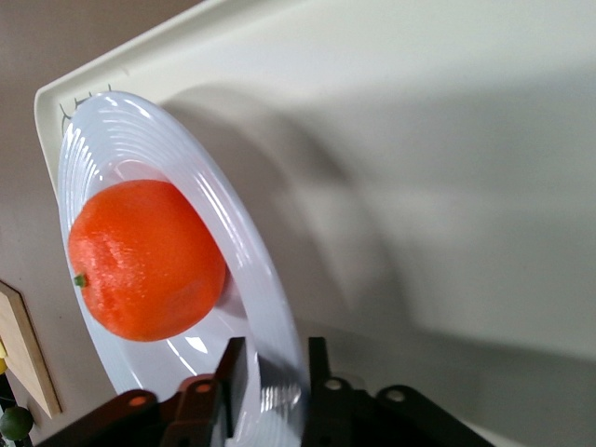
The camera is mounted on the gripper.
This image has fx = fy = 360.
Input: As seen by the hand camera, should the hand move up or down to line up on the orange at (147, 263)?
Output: up
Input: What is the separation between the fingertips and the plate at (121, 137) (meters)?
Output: 0.120
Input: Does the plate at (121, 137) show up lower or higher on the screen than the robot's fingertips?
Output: higher
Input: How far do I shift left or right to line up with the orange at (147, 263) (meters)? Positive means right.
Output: -0.050
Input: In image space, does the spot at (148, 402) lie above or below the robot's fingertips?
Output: below
